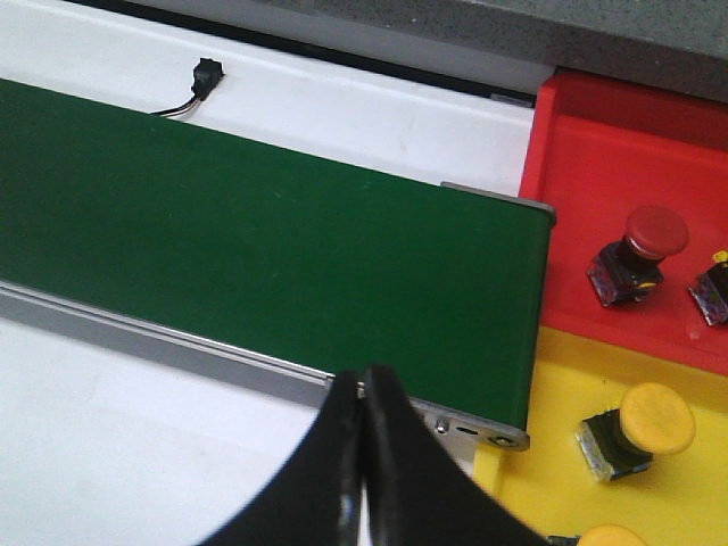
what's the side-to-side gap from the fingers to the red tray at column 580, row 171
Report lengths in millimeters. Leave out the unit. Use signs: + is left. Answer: -180
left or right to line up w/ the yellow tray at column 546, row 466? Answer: right
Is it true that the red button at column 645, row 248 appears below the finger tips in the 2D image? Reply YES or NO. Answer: NO
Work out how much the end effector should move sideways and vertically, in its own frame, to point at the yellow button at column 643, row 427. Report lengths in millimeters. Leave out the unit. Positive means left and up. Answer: (-140, -110)
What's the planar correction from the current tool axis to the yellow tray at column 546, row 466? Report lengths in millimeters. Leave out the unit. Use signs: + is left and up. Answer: (-111, -171)
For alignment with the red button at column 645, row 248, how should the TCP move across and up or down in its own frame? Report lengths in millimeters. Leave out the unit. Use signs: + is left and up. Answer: (-172, -45)
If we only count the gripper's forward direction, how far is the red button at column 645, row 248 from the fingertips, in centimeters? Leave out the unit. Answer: 23.4
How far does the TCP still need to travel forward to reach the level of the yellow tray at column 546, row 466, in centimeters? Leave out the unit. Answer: 18.5
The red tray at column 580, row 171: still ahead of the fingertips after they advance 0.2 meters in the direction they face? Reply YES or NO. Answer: YES
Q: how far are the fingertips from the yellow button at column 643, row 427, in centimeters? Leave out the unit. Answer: 22.8
